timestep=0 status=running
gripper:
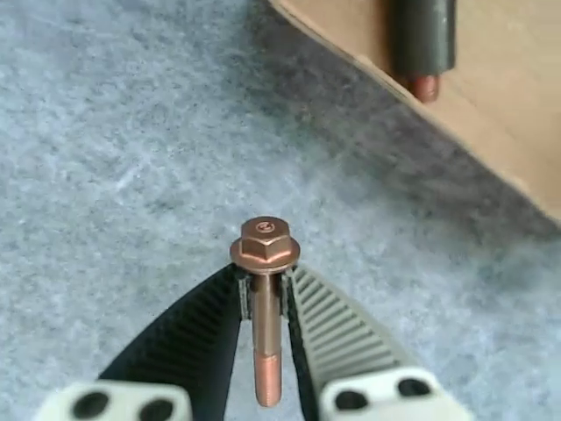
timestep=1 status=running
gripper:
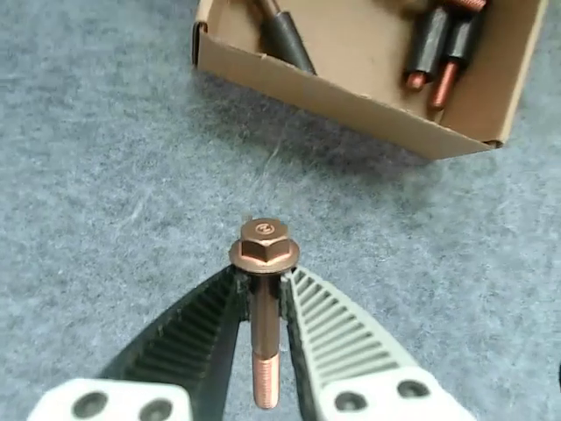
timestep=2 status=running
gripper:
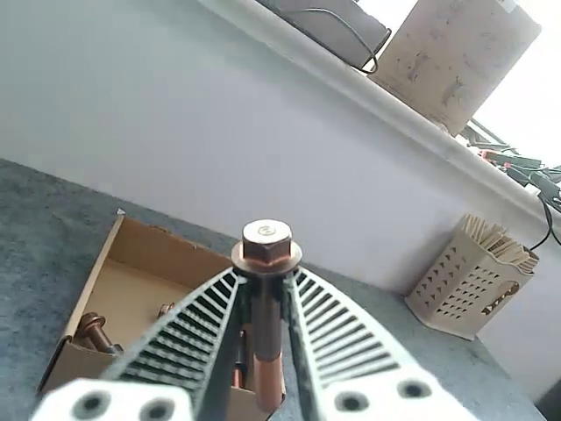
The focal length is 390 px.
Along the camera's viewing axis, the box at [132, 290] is 36 centimetres out.
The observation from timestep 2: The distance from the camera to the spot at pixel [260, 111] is 46 centimetres.
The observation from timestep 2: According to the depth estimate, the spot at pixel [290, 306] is 11 centimetres from the camera.
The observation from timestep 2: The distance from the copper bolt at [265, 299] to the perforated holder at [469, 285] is 53 centimetres.
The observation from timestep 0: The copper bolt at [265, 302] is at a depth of 12 centimetres.
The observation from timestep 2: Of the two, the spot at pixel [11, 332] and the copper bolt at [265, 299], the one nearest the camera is the copper bolt at [265, 299].
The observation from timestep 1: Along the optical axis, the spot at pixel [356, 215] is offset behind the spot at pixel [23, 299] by 4 centimetres.
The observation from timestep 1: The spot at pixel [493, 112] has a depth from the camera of 20 centimetres.
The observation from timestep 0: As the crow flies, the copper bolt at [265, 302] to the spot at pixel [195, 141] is 6 centimetres.
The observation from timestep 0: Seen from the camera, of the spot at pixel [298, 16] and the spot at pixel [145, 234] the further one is the spot at pixel [145, 234].
